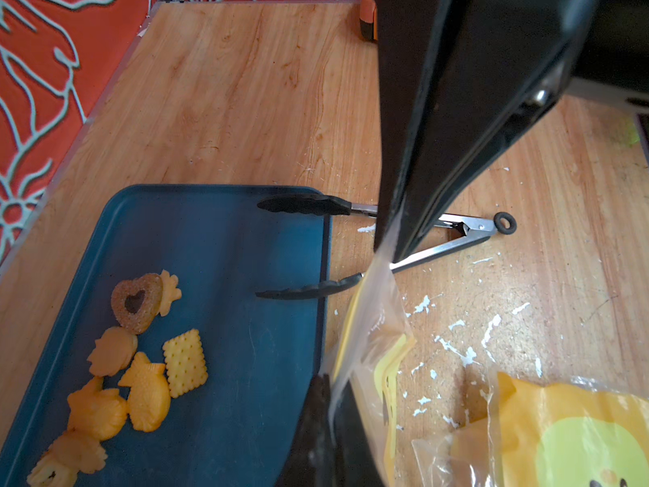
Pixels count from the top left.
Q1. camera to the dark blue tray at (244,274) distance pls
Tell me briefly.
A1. 0.287 meters.

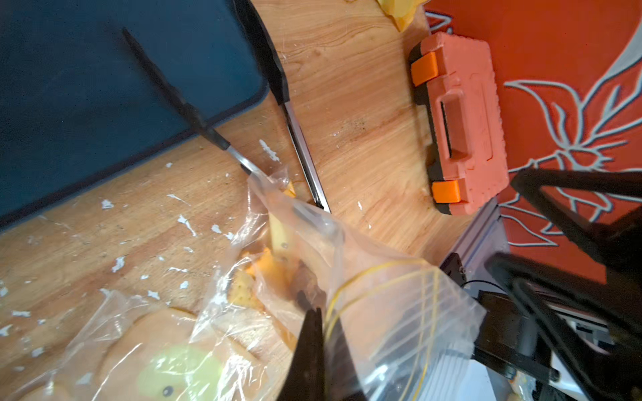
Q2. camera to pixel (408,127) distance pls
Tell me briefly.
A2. 0.372 meters.

